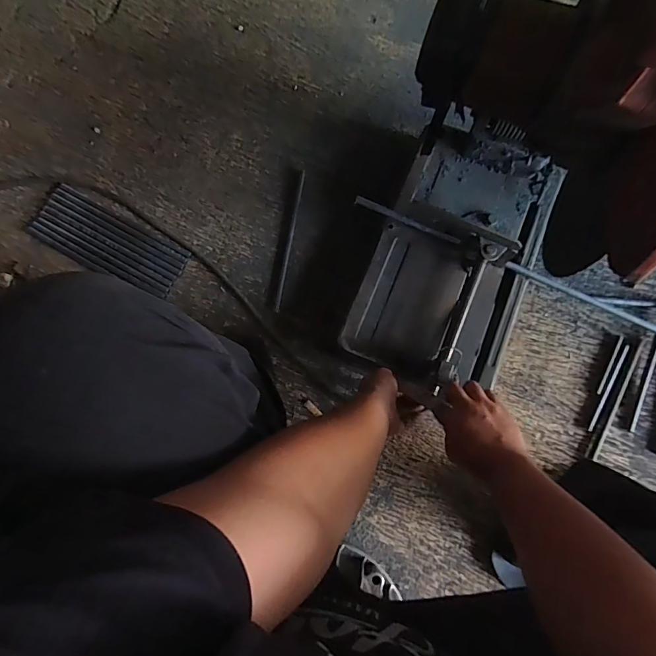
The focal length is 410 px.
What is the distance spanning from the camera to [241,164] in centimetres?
76.5

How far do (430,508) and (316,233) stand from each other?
0.503 metres

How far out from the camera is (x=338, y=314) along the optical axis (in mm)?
713

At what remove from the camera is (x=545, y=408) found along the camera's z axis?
691 millimetres

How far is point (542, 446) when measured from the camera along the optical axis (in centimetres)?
68.2

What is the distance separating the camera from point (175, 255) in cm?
72.6

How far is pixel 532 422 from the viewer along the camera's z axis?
68.8 cm

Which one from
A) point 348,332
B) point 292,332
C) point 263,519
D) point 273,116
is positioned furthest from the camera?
point 273,116

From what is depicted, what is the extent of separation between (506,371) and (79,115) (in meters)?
0.905

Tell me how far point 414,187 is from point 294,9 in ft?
1.598

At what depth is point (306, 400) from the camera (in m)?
0.691

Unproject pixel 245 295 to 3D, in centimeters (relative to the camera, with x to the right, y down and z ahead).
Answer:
(-14.6, -5.8, 72.6)

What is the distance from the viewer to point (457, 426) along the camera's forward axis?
492mm

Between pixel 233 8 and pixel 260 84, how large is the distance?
0.598 ft

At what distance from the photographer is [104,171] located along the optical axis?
74.5 centimetres

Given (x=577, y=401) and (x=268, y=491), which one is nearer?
(x=268, y=491)

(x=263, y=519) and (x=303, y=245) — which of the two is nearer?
(x=263, y=519)

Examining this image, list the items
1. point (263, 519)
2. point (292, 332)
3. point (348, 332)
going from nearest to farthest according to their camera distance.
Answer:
point (263, 519) < point (348, 332) < point (292, 332)

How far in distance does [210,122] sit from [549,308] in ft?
2.321

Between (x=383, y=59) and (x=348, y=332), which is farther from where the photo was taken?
(x=383, y=59)

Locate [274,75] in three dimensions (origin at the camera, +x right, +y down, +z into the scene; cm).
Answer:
(-10.4, -49.3, 80.3)

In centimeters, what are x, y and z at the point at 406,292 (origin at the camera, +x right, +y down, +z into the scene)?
(12.6, -5.8, 66.2)

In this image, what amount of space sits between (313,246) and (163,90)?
0.427 metres
